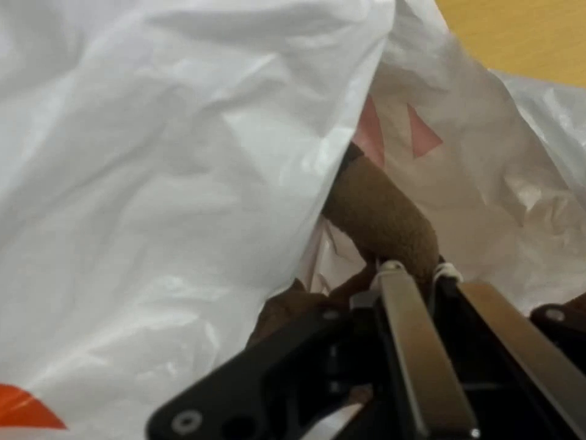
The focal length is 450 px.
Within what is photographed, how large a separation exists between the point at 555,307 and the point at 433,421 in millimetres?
71

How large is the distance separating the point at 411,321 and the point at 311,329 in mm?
25

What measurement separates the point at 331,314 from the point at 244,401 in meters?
0.039

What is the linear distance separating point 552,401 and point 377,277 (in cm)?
6.9

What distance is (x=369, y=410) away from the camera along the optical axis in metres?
0.087

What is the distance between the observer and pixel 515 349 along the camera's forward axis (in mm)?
95

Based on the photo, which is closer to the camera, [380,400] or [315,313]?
[380,400]

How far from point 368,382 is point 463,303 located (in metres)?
0.038

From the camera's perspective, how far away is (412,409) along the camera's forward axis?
74 mm

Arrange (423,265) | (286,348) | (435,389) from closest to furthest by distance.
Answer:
(435,389)
(286,348)
(423,265)

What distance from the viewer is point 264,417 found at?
0.280 ft

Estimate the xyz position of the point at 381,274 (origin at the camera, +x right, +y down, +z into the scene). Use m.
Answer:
(0.029, 0.018, 0.143)

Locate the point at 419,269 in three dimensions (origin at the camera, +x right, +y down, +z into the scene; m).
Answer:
(0.044, 0.017, 0.153)

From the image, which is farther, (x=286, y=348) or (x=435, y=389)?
(x=286, y=348)

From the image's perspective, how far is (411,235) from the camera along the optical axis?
0.154 m

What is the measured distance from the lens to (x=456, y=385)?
0.083 metres

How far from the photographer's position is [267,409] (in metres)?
0.091

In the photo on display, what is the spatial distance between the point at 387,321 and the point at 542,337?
3.6 cm

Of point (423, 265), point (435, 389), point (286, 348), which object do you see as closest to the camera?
point (435, 389)

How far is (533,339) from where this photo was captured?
98 mm

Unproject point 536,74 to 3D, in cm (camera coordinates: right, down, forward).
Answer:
(25.1, -15.1, 44.5)

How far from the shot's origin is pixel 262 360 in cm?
9.9

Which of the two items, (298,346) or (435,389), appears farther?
(298,346)
